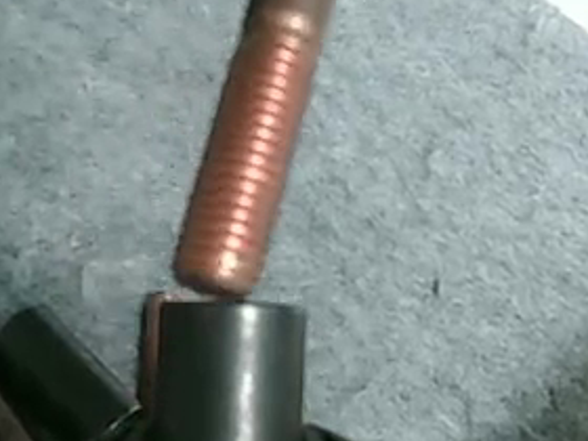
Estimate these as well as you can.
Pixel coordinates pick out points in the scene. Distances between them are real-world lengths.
<question>Tell me the distance between point (320, 349) and point (148, 7).</question>
<answer>Just about 0.133m.</answer>
<question>Which is nearer in depth, point (47, 232) or point (148, 7)?</question>
<answer>Point (47, 232), I think.</answer>
<question>Quick one: depth of point (400, 307)?</question>
<answer>Approximately 0.270m.</answer>
<question>Which object lies further away from the lens, point (427, 5) or point (320, 349)?</question>
<answer>Point (427, 5) is the farther one.</answer>
